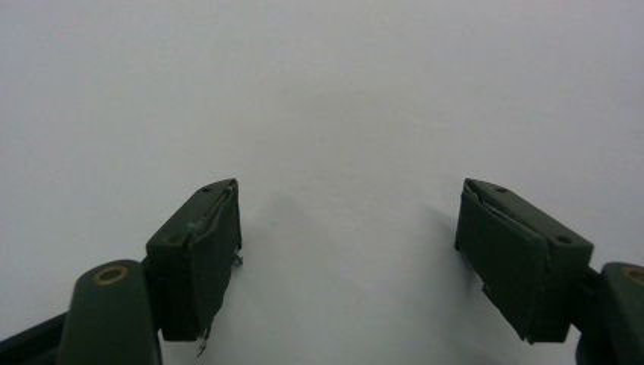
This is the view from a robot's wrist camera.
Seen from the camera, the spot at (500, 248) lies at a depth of seventy-four millimetres.
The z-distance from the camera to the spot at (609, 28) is one hundred sixty-six millimetres.
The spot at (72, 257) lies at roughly one hundred three millimetres from the camera.
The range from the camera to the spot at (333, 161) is one hundred twenty-two millimetres.
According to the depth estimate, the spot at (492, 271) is seventy-six millimetres from the camera.
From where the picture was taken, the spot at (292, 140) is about one hundred twenty-six millimetres away.
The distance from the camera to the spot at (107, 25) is one hundred sixty-one millimetres.
